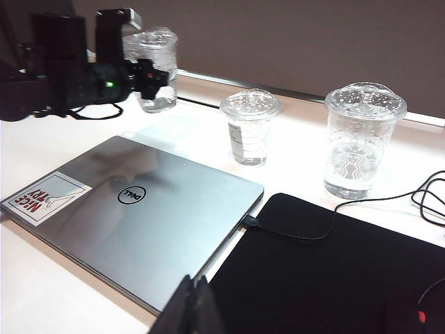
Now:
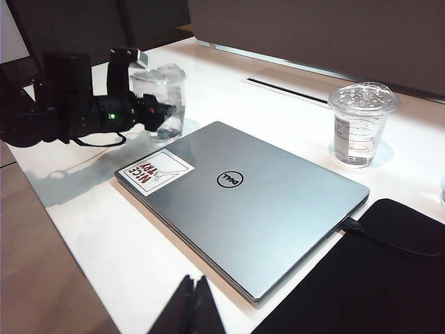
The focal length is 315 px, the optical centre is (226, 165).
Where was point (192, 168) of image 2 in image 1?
[90, 188]
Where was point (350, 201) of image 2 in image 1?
[248, 200]
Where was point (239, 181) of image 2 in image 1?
[141, 195]
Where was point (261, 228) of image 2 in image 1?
[166, 240]
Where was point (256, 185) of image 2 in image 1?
[159, 197]
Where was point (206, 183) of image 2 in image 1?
[105, 202]
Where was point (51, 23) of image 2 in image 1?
out of view
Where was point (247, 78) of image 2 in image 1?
hidden
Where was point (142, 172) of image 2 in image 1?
[31, 200]
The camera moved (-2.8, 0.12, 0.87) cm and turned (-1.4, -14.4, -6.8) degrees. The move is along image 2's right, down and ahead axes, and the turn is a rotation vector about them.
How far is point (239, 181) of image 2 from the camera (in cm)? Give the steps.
In image 1: (141, 195)
Lens distortion: small
With the camera's turn undone = (141, 195) rotated by (1.4, 14.4, 6.8) degrees = (220, 181)
Disparity in x = 220 - 239 = -19 px
Pixels from centre = 220 - 226 = -6 px
Depth = (focal length * move right - pixels from centre * move ahead) / disparity = (315 * (-2.8) - (-6) * 0.87) / (-19) = (-882 - (-5.22)) / (-19) = -876.78 / (-19) = 46.1 cm
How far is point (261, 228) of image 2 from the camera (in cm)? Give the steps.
In image 1: (166, 240)
Lens distortion: small
With the camera's turn undone = (166, 240) rotated by (1.4, 14.4, 6.8) degrees = (238, 228)
Disparity in x = 238 - 261 = -23 px
Pixels from centre = 238 - 226 = 12 px
Depth = (focal length * move right - pixels from centre * move ahead) / disparity = (315 * (-2.8) - 12 * 0.87) / (-23) = (-882 - 10.44) / (-23) = -892.44 / (-23) = 38.8 cm
